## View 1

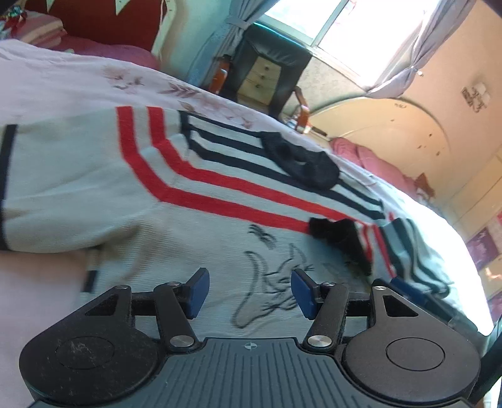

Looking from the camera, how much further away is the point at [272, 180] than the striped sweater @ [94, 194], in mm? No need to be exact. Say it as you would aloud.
one hundred thirty-six millimetres
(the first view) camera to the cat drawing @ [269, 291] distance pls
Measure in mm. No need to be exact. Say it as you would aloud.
one hundred ninety-four millimetres
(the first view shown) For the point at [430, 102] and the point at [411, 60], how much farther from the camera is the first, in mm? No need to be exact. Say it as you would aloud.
two hundred twenty-six millimetres
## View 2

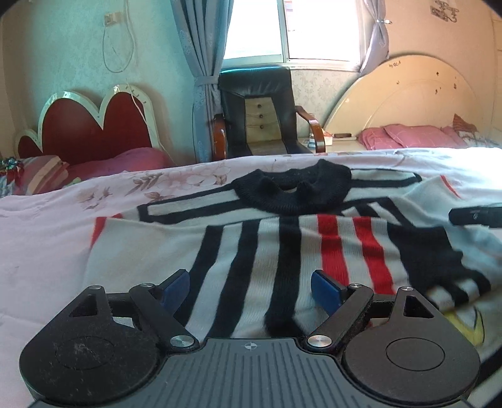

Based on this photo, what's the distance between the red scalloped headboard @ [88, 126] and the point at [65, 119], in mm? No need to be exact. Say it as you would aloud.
two hundred thirty millimetres
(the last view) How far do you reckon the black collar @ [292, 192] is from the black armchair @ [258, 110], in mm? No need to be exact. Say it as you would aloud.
one thousand two hundred thirty-four millimetres
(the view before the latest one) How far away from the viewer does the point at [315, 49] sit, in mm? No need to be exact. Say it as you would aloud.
one thousand two hundred seventy-one millimetres
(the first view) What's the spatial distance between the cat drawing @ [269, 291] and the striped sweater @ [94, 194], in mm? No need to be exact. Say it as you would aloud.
one hundred sixty-nine millimetres
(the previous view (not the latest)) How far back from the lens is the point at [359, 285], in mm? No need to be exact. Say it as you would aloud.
two hundred fifty-four millimetres
